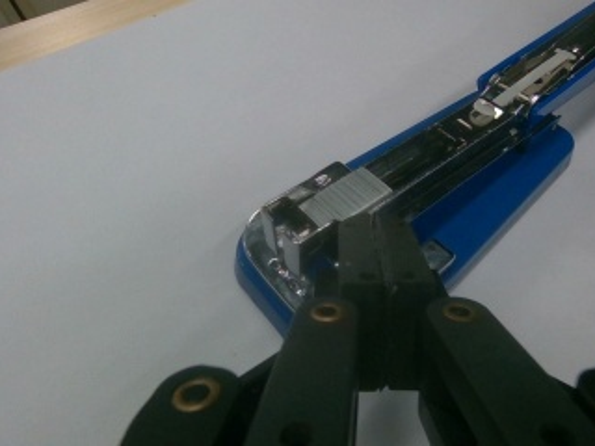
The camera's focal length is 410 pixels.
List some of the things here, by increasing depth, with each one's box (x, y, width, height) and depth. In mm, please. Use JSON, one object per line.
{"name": "black plastic part", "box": [245, 299, 112, 147], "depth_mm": 61}
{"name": "black plastic part", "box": [121, 366, 119, 80], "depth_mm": 64}

